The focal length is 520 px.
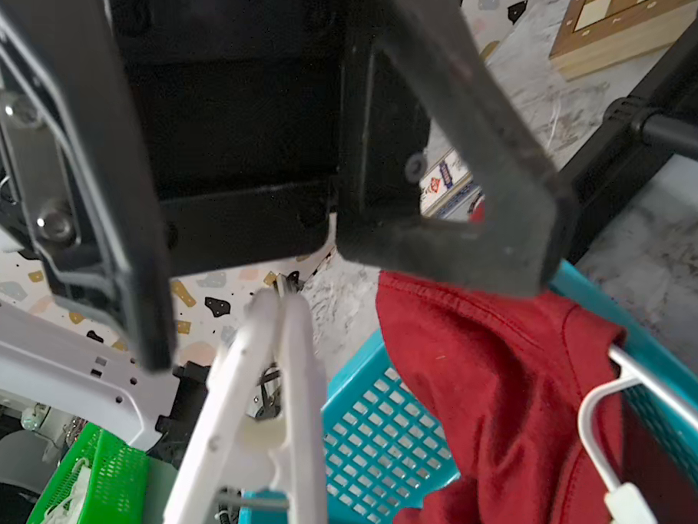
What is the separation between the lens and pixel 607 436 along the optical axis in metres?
0.198

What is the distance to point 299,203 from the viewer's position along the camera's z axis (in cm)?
13.5

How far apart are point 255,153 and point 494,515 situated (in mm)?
178

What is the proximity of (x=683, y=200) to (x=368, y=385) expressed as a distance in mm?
227

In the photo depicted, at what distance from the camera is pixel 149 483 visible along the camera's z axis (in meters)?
0.757

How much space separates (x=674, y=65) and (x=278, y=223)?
0.331 m

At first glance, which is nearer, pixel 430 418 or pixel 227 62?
pixel 227 62

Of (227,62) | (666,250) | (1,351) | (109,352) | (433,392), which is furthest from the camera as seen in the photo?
(109,352)

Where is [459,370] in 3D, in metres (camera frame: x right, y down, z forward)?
(0.052, 0.050, 0.250)

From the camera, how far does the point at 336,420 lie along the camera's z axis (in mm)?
343

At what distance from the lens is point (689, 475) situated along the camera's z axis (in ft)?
0.739

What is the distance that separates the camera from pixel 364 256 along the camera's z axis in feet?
0.448

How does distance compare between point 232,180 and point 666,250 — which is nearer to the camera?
point 232,180

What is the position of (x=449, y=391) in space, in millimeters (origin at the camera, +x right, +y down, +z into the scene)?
(48, 60, 251)

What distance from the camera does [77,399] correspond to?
1.281 feet

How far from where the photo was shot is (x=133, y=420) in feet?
1.329

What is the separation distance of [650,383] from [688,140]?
203mm

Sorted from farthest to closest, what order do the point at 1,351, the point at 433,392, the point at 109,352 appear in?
the point at 109,352, the point at 1,351, the point at 433,392

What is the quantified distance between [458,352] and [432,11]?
17.0 centimetres

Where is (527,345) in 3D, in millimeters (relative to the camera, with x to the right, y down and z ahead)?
(81, 37, 241)

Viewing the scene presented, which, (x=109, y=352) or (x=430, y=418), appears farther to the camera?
(x=109, y=352)

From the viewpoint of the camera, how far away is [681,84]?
35.5 centimetres
